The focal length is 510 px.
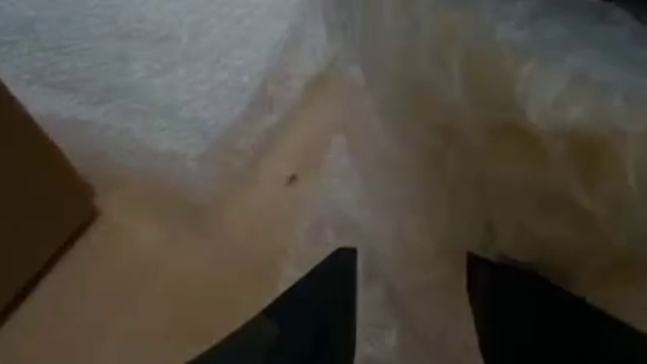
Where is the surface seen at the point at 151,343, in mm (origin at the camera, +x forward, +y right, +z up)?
(173, -57, -54)

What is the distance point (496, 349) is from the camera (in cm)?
8.8

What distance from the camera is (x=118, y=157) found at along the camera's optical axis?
21.8cm

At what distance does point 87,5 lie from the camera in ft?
0.943

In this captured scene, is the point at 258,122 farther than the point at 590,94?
Yes

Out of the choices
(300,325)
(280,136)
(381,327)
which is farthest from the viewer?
(280,136)

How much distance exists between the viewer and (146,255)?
7.75 inches

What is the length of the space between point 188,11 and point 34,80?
8.2cm

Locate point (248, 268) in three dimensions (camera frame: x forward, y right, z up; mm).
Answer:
(187, -27, -32)

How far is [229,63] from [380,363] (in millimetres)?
161

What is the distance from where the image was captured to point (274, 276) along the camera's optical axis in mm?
183

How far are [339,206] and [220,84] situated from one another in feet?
0.296

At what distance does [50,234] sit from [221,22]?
0.135 m

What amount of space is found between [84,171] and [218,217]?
0.197 feet

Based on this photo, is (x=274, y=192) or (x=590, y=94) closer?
(x=590, y=94)

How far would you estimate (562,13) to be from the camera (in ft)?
0.311

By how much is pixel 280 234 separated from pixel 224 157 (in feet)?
0.160

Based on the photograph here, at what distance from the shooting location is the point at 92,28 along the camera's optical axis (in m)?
0.273

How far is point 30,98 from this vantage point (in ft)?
0.795

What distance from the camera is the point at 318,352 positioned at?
0.214 ft

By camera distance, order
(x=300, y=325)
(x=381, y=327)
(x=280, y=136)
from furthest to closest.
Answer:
(x=280, y=136)
(x=381, y=327)
(x=300, y=325)

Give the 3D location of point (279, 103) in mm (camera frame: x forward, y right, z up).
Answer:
(240, -20, 37)

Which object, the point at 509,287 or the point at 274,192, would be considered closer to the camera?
the point at 509,287
